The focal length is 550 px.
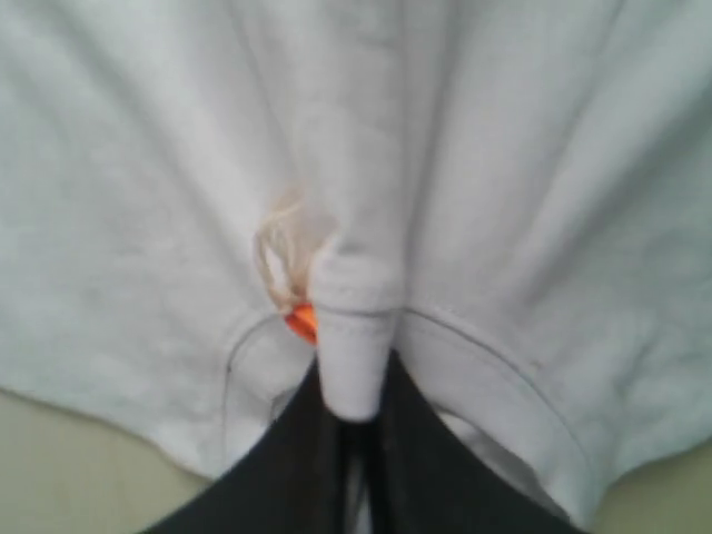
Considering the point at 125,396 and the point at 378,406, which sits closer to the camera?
the point at 378,406

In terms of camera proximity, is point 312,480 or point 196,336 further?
point 196,336

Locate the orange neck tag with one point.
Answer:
(302, 323)

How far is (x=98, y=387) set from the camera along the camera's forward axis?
19.9 centimetres

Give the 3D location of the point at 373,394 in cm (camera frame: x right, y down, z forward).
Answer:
(0.3, 2.6, 9.4)

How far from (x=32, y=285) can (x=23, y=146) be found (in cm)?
4.8

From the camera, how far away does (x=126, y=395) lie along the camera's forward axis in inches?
7.81

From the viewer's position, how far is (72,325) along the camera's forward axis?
0.639ft

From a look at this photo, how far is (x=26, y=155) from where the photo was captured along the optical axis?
179mm

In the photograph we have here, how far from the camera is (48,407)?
0.208m

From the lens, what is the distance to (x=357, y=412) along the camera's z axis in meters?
0.091

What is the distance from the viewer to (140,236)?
7.16 inches

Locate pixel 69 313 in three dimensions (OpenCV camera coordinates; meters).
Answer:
(-0.100, 0.025, 0.194)

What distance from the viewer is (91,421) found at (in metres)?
0.207

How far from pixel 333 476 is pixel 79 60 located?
5.88 inches

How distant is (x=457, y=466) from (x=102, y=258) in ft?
0.503

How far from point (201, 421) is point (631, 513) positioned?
0.152 metres

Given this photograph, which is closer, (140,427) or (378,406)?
(378,406)
